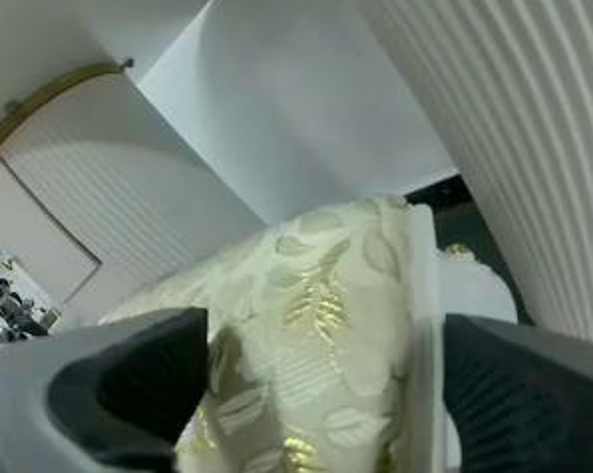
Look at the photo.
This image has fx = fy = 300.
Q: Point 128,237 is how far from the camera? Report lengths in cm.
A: ~43.1cm.
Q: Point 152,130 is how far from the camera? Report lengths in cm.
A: ~47.1cm.
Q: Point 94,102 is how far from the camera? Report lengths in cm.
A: ~39.4cm.
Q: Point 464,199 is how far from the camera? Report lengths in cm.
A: ~63.1cm.
